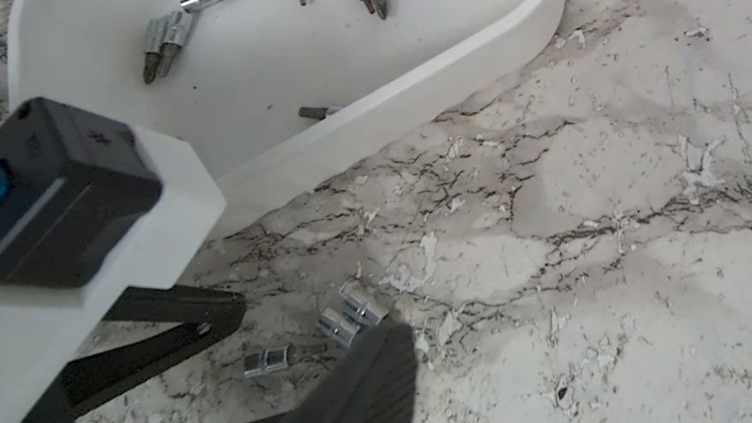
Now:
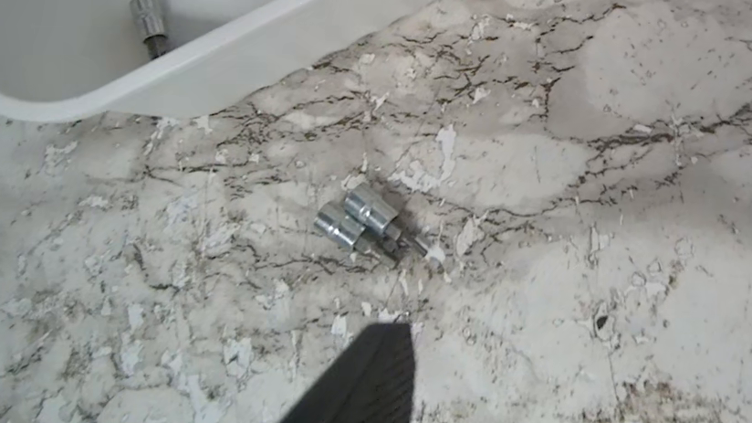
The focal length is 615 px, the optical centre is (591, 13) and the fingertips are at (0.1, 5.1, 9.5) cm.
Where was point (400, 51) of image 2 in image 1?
[388, 172]
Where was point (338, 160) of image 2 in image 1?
[336, 269]
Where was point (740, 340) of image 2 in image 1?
[676, 398]
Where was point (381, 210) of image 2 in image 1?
[374, 310]
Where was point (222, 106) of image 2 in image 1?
[235, 230]
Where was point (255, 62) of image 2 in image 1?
[269, 189]
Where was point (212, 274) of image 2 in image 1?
[225, 380]
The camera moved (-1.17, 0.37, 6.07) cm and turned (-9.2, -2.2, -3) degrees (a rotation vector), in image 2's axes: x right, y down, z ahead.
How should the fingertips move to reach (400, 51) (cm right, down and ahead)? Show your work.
Same point in image 1: (388, 172)
Lens distortion: small
With the camera's turn undone = (388, 172) rotated by (9.2, 2.2, 3) degrees = (414, 59)
Shift in x = 414 - 400 = 14 px
Pixels from centre = 414 - 591 = -177 px
Depth = (focal length * move right - pixels from centre * move ahead) / shift = (615 * (-1.17) - (-177) * 6.07) / 14 = (-719.55 - (-1074.39)) / 14 = 354.84 / 14 = 25.3 cm
Right of the camera ~ -7.9 cm
Down from the camera ~ 1.4 cm
From the fingertips = (right, down, depth) - fingertips = (-7.9, 1.4, 25.3) - (0.1, 5.1, 9.5) = (-8.0, -3.7, 15.8) cm
Between the fingers? no
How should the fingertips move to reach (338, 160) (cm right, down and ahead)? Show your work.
Same point in image 1: (336, 269)
Lens distortion: small
With the camera's turn undone = (336, 269) rotated by (9.2, 2.2, 3) degrees = (365, 145)
Shift in x = 365 - 338 = 27 px
Pixels from centre = 365 - 591 = -226 px
Depth = (focal length * move right - pixels from centre * move ahead) / shift = (615 * (-1.17) - (-226) * 6.07) / 27 = (-719.55 - (-1371.82)) / 27 = 652.27 / 27 = 24.2 cm
Right of the camera ~ -10.0 cm
Down from the camera ~ 5.4 cm
From the fingertips = (right, down, depth) - fingertips = (-10.0, 5.4, 24.2) - (0.1, 5.1, 9.5) = (-10.1, 0.3, 14.7) cm
Between the fingers? no
